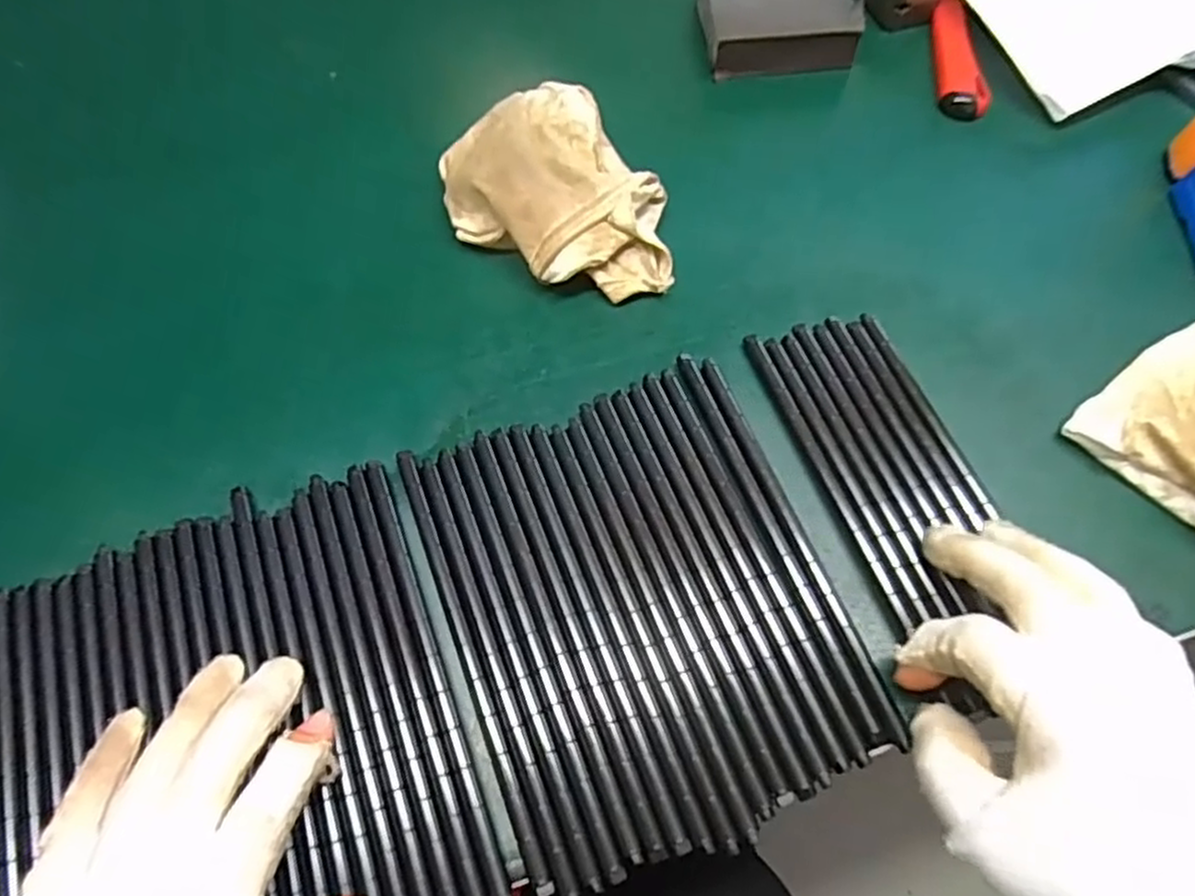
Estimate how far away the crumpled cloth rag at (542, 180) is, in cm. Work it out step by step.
Edge pixels: (443, 194), (666, 194)
Actual span ≈ 11.1 cm
Span in the image = 666 - 443 = 223 px
Focal length ≈ 740 px
Distance from the camera = focal length * actual span / span in the image = 740 * 11.1 / 223 = 36.8 cm
